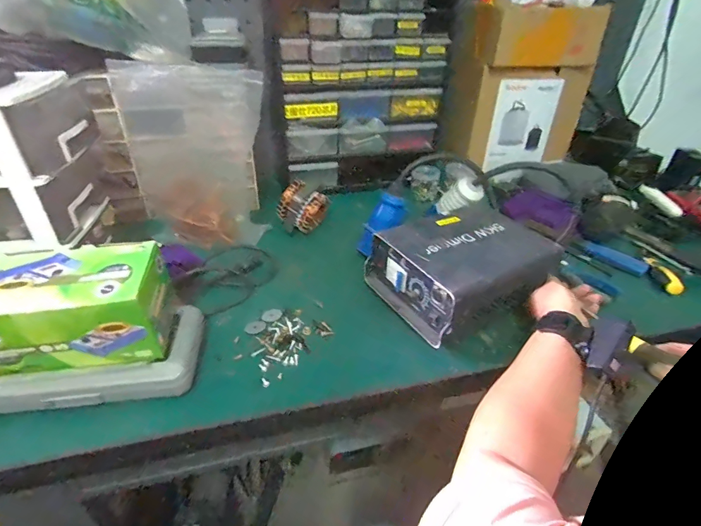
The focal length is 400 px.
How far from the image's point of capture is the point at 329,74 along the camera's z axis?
2.614 feet

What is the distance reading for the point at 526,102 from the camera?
36.27 inches

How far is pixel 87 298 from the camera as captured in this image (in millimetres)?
406

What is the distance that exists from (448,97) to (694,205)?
0.582 m

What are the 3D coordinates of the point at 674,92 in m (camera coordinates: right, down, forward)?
(0.985, -0.517, 1.221)

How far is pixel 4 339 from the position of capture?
0.409m

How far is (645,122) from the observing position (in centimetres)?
127.3

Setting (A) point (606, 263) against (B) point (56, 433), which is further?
(A) point (606, 263)

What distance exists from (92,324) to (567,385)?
500 millimetres

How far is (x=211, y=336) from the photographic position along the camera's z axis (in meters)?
0.566

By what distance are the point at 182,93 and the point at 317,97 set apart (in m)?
0.257

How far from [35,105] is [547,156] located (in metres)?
1.018

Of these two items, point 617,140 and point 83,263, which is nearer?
point 83,263

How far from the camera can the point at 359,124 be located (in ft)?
2.882

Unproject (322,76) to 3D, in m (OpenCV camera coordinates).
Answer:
(-0.056, -0.368, 0.795)

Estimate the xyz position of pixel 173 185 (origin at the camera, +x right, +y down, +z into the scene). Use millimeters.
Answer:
(-324, -142, 739)

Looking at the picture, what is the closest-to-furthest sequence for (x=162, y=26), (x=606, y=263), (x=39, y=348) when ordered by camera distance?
1. (x=39, y=348)
2. (x=162, y=26)
3. (x=606, y=263)

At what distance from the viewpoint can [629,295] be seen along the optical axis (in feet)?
2.148

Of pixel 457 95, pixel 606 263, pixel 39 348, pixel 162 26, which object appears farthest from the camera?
pixel 457 95

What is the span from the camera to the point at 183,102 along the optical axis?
0.711m

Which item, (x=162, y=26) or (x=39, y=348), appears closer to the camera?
(x=39, y=348)

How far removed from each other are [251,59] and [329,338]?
26.78 inches

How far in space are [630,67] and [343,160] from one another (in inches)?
36.13
